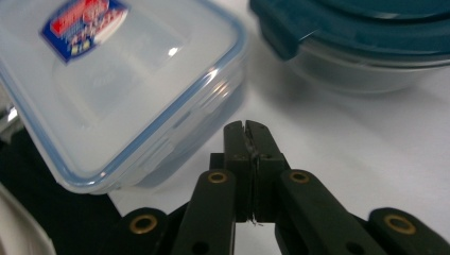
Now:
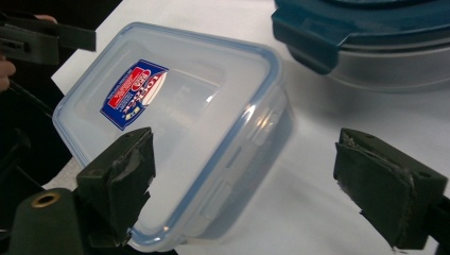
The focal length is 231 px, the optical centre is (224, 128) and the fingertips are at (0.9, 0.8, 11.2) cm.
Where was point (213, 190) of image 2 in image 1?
[157, 146]
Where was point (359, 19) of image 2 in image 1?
[326, 19]
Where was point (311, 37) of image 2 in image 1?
[278, 23]
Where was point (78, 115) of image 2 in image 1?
[7, 28]
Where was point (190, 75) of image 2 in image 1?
[155, 22]
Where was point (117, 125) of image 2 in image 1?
[60, 58]
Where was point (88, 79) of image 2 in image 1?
out of view
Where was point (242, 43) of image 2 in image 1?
[218, 5]
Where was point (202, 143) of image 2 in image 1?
[155, 97]
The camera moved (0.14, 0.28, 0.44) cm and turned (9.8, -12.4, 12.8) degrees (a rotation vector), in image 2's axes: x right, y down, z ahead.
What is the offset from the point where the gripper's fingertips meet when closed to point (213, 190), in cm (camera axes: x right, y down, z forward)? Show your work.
Same point in image 1: (157, 146)
Lens distortion: small
Corrected for the turn = (157, 146) rotated by (-9.8, 12.4, -12.8) degrees = (217, 194)
Disparity in x = 217 - 213 = 4 px, too small to triangulate
Estimated depth ~ 11.2 cm
Right of the camera = (x - centre x) * depth / focal length = (213 - 224) * 11.2 / 231 = -0.5 cm
Down from the camera = (y - centre y) * depth / focal length = (190 - 128) * 11.2 / 231 = 3.0 cm
From the fingertips = (right, down, depth) - fingertips = (-0.5, 3.0, 11.2) - (0.9, 0.8, 11.2) = (-1.4, 2.2, 0.0) cm
Would closing now pinch that exact spot? no
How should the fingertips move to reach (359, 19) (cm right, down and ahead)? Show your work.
Same point in image 1: (326, 19)
Lens distortion: small
Corrected for the turn = (326, 19) rotated by (-9.8, 12.4, -12.8) degrees = (357, 29)
Disparity in y = 29 - 19 = 10 px
Pixels from centre = 29 - 128 = -99 px
Depth = (focal length * move down - pixels from centre * move ahead) / disparity = (231 * 0.28 - (-99) * 0.44) / 10 = (64.68 - (-43.56)) / 10 = 108.24 / 10 = 10.8 cm
Right of the camera = (x - centre x) * depth / focal length = (359 - 224) * 10.8 / 231 = 6.3 cm
Down from the camera = (y - centre y) * depth / focal length = (19 - 128) * 10.8 / 231 = -5.1 cm
From the fingertips = (right, down, depth) - fingertips = (6.3, -5.1, 10.8) - (0.9, 0.8, 11.2) = (5.4, -5.9, -0.4) cm
Would closing now pinch that exact spot? no
